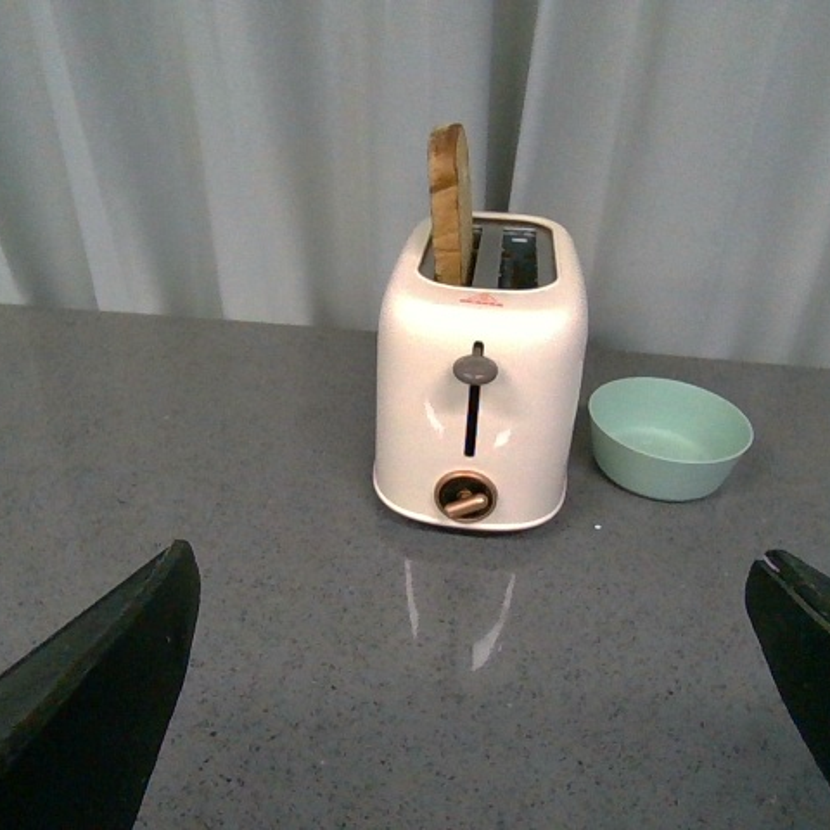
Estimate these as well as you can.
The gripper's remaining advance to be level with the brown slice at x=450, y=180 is 35.6 centimetres.
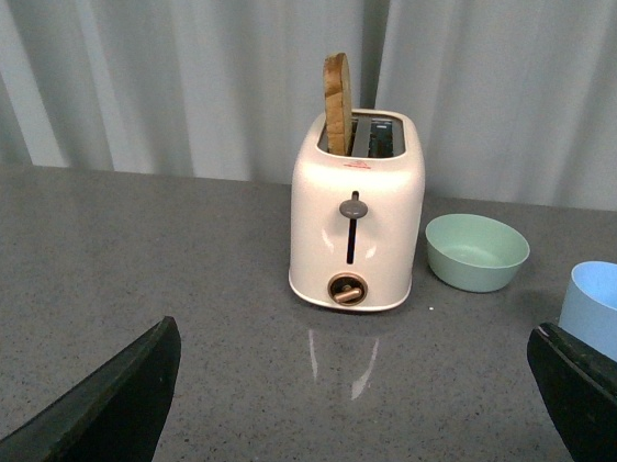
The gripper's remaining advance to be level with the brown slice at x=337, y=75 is 36.0 centimetres.
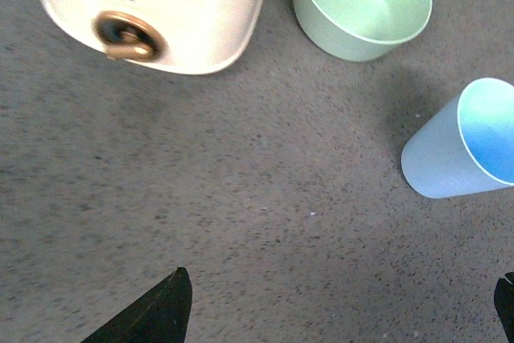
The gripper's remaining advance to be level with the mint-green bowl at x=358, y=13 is 30.5 centimetres.
